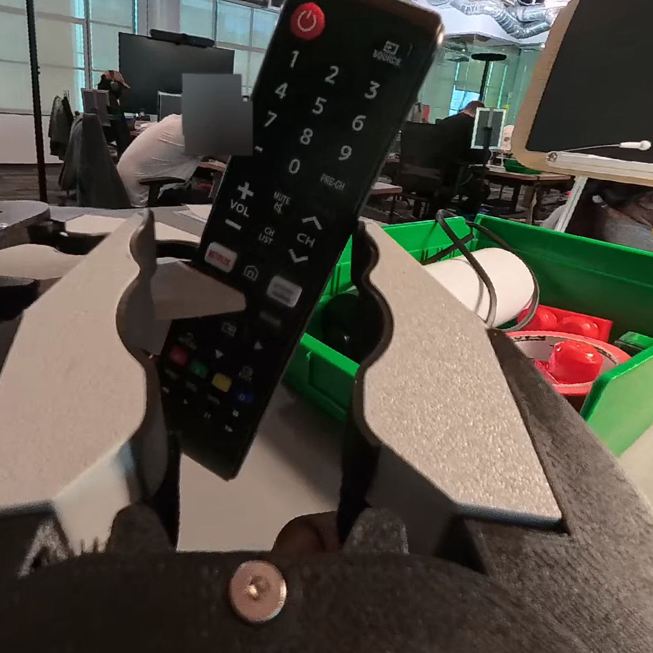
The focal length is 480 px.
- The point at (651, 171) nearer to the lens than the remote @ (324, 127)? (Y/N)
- N
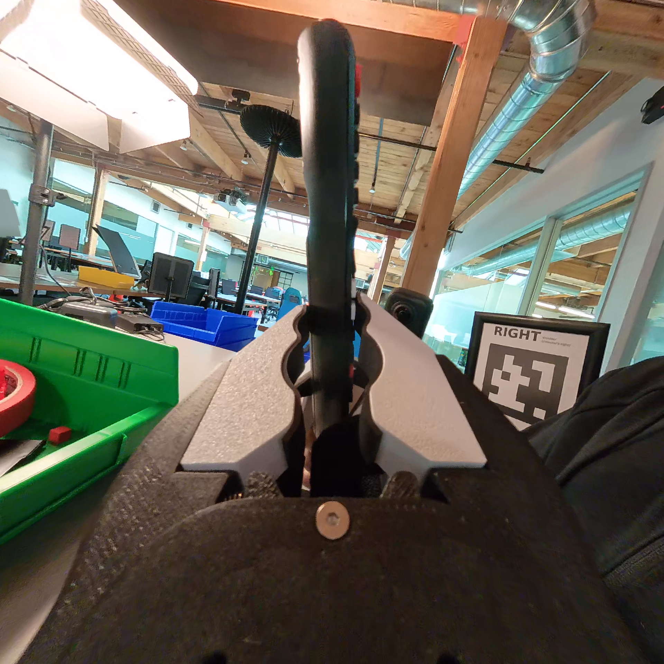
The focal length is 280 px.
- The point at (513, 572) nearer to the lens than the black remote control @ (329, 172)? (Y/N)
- Y
